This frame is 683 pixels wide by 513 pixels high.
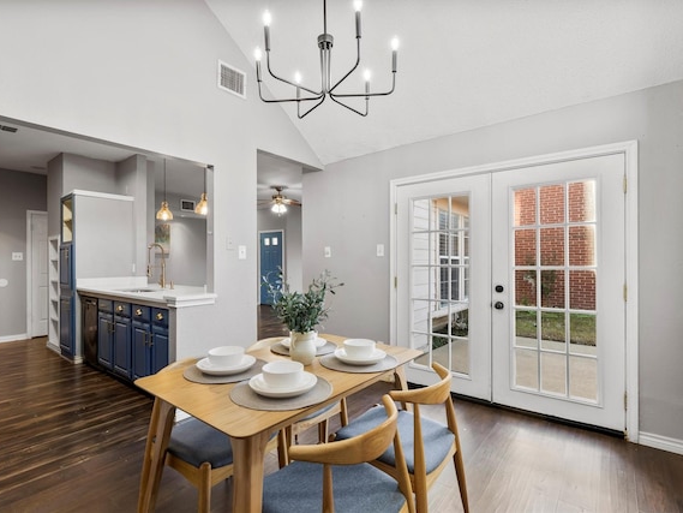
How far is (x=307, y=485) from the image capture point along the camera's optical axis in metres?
1.30

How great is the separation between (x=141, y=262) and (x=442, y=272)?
12.8 feet

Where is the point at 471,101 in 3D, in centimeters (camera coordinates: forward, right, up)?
(303, 105, 127)

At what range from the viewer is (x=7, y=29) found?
208cm

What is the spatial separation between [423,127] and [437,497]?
9.39 ft

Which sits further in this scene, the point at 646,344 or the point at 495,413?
the point at 495,413

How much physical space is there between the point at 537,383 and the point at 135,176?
5.03 metres

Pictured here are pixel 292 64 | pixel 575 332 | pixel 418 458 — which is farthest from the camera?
pixel 292 64

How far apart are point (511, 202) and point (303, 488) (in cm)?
265

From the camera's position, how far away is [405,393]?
1.44 meters

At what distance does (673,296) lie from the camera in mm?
2422

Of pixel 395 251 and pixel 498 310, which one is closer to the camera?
pixel 498 310

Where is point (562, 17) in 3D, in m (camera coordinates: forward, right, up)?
(2.36, 1.39, 1.51)

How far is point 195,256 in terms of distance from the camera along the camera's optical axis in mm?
8366

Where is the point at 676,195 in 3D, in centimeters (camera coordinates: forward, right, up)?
(240, 212, 39)

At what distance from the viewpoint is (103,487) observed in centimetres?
196

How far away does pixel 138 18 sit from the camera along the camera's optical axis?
2.69m

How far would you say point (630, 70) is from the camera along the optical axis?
2.46 m

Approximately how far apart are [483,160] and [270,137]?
203 cm

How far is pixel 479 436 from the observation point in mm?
2606

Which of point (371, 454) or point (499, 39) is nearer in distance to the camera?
point (371, 454)

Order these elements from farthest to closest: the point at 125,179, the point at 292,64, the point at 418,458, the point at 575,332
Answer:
the point at 125,179, the point at 292,64, the point at 575,332, the point at 418,458

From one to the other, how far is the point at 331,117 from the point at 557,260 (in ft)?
7.82
